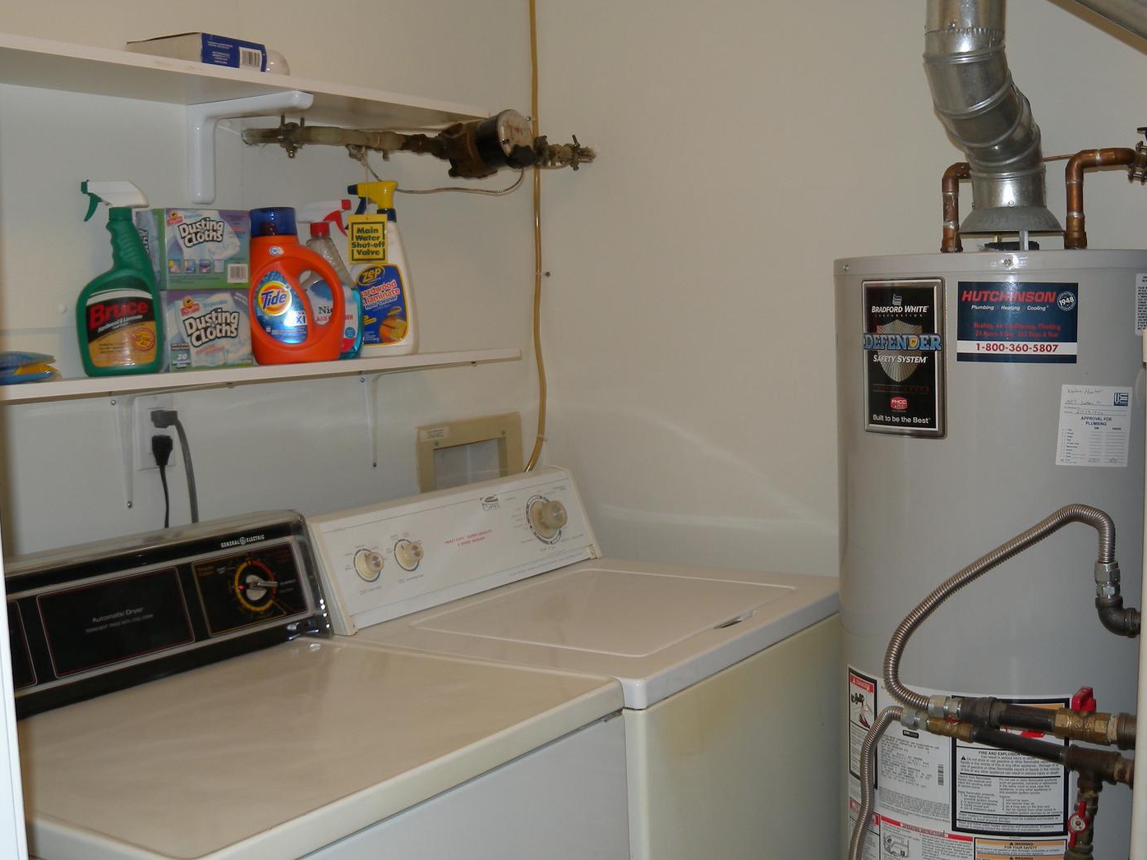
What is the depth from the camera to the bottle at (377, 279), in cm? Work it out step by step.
Opposite edges: (365, 181), (390, 354)
True size across the view ≈ 29.1 cm
Size in pixels = sqrt((390 - 365)^2 + (354 - 181)^2) = 175 px
Focal length ≈ 1360 px
Depth = focal length * true size / size in pixels = 1360 * 29.1 / 175 = 226.1 cm
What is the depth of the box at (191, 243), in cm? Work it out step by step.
Opposite edges: (137, 230), (249, 230)
True size across the view ≈ 15.8 cm
Size in pixels = 249 - 137 = 112 px
Depth = focal length * true size / size in pixels = 1360 * 15.8 / 112 = 191.9 cm
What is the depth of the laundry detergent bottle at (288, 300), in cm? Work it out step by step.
Opposite edges: (289, 207), (288, 363)
True size across the view ≈ 24.2 cm
Size in pixels = sqrt((289 - 288)^2 + (363 - 207)^2) = 156 px
Depth = focal length * true size / size in pixels = 1360 * 24.2 / 156 = 211.0 cm
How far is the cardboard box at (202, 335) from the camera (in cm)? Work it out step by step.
Opposite edges: (164, 330), (250, 330)
True size across the view ≈ 12.1 cm
Size in pixels = 250 - 164 = 86 px
Depth = focal length * true size / size in pixels = 1360 * 12.1 / 86 = 191.3 cm
